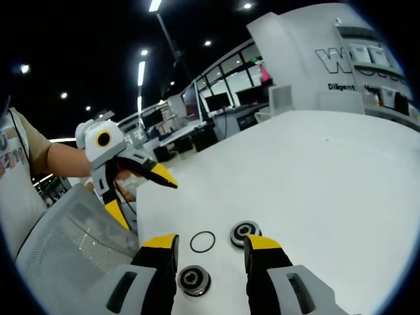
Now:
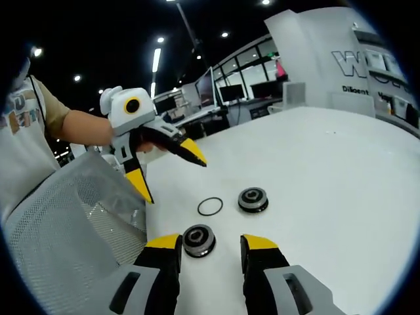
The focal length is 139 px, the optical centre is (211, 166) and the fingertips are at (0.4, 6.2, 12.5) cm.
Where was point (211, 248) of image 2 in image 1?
[207, 287]
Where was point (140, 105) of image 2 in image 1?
[111, 138]
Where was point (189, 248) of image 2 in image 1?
[186, 289]
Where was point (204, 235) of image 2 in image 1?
[199, 277]
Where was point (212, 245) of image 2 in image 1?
[208, 284]
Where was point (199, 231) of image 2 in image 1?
[193, 273]
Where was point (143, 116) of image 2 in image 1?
[115, 147]
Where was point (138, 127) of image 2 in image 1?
[113, 158]
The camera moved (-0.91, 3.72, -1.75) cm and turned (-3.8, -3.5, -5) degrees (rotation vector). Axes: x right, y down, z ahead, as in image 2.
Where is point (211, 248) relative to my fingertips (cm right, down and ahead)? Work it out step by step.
In image 1: (207, 287)
Lens distortion: too large to triangulate
Depth by eye ≈ 14.4 cm
Right of the camera ≈ 0.0 cm
Down from the camera ≈ 9.7 cm
Offset = (right, down, depth) - fingertips = (0.0, 9.7, 14.4) - (0.4, 6.2, 12.5) = (-0.4, 3.5, 1.9) cm
Between the fingers? no
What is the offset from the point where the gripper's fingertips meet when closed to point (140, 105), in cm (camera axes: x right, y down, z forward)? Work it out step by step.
In image 1: (111, 138)
Lens distortion: too large to triangulate
Depth by eye ≈ 18.3 cm
Right of the camera ≈ -11.2 cm
Down from the camera ≈ -9.6 cm
Offset = (right, down, depth) - fingertips = (-11.2, -9.6, 18.3) - (0.4, 6.2, 12.5) = (-11.6, -15.8, 5.8) cm
Between the fingers? no
